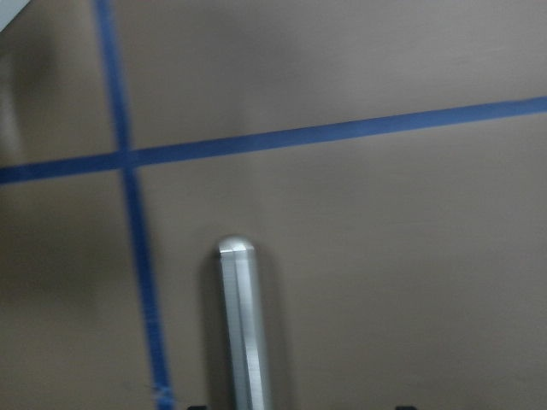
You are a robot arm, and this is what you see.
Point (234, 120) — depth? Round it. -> It's roughly 24 cm from the lens.
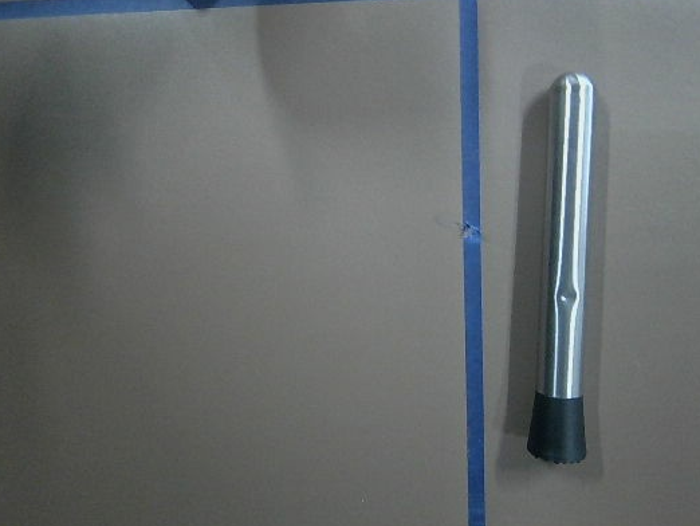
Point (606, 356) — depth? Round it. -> It's roughly 35 cm from the lens.
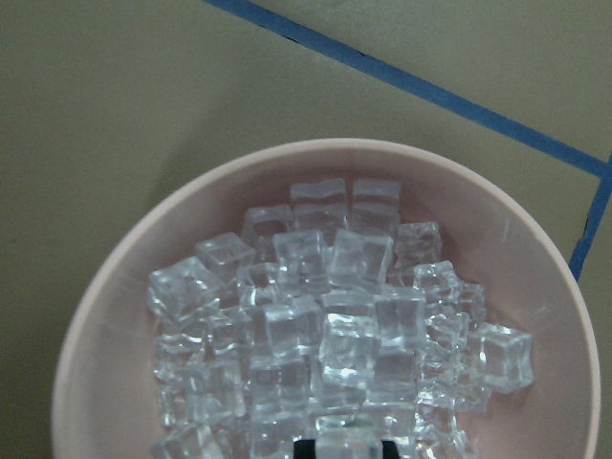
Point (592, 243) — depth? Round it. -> It's roughly 27 cm from the lens.
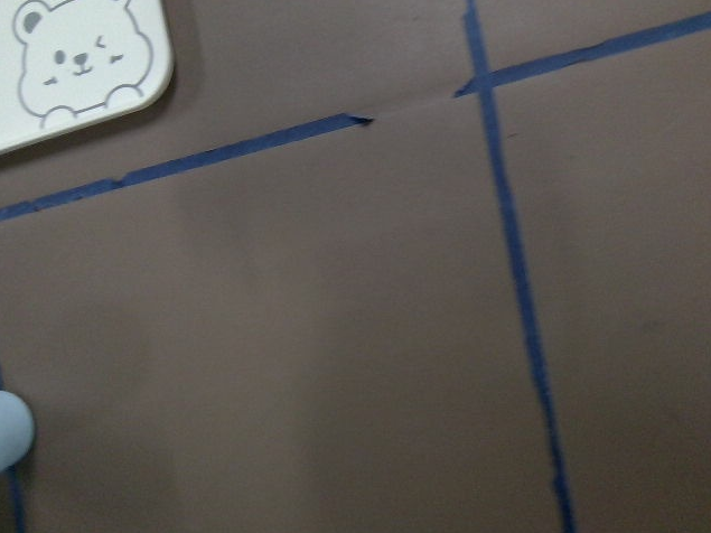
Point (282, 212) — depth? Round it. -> It's roughly 35 cm from the lens.
